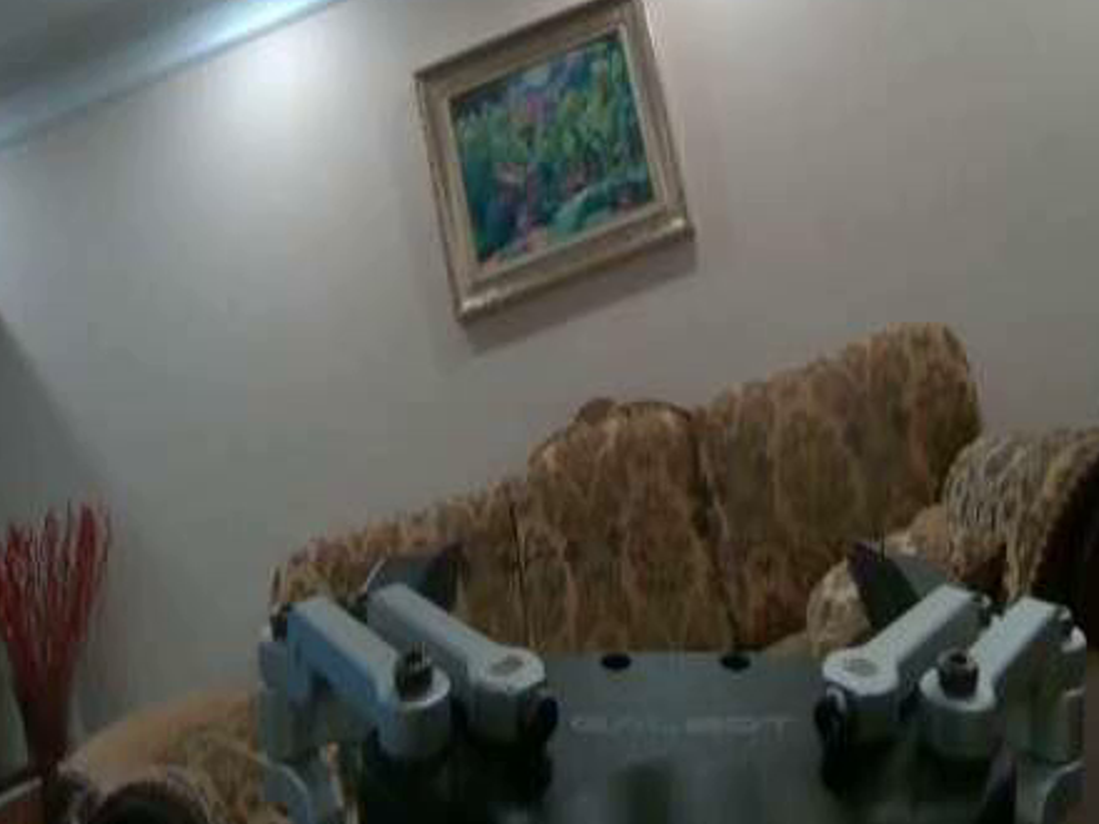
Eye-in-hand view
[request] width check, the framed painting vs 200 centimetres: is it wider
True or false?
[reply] False.
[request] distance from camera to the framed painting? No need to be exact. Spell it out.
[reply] Two hundred seventy-five centimetres.
